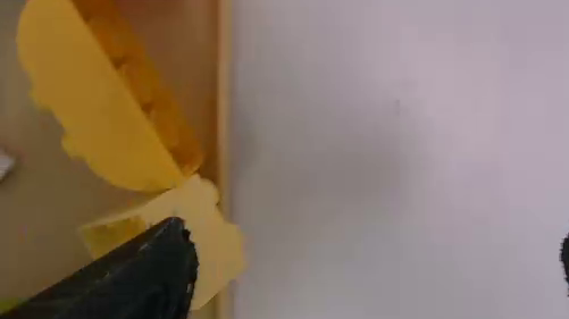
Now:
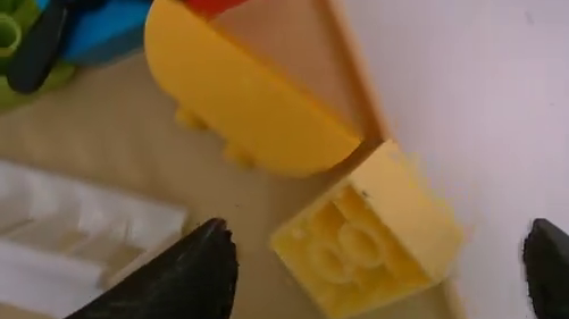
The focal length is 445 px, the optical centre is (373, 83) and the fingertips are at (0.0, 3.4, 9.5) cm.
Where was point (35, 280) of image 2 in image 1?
out of view
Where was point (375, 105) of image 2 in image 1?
[219, 143]
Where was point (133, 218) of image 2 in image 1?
out of view
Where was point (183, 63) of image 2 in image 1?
[50, 54]
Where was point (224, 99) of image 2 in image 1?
[76, 100]
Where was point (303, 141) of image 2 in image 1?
[134, 161]
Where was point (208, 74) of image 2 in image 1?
[70, 73]
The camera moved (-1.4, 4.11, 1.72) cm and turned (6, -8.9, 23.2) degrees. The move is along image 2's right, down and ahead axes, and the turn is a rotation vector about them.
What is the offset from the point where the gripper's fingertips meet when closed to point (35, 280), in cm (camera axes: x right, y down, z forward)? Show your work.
In image 1: out of view, so can't triangulate
Depth by eye ≈ 14.0 cm
Right of the camera ≈ -10.8 cm
Down from the camera ≈ 6.3 cm
From the fingertips = (right, down, depth) - fingertips = (-10.8, 6.3, 14.0) - (0.0, 3.4, 9.5) = (-10.8, 2.9, 4.5) cm
Between the fingers? no
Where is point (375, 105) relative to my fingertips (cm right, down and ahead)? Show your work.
In image 1: (219, 143)
Lens distortion: small
Corrected for the turn = (219, 143) rotated by (-6, 8.9, -23.2) degrees = (333, 229)
Disparity in y = 229 - 105 = 124 px
Pixels from centre = 229 - 83 = 146 px
Depth = (focal length × move down - pixels from centre × move ahead) / disparity = (445 × 4.11 - 146 × 1.72) / 124 = (1828.95 - 251.12) / 124 = 1577.83 / 124 = 12.7 cm
Right of the camera = (x - centre x) × depth / focal length = (375 - 373) × 12.7 / 445 = 0.1 cm
Down from the camera = (y - centre y) × depth / focal length = (105 - 83) × 12.7 / 445 = 0.6 cm
From the fingertips = (right, down, depth) - fingertips = (0.1, 0.6, 12.7) - (0.0, 3.4, 9.5) = (0.1, -2.8, 3.2) cm
Between the fingers? no
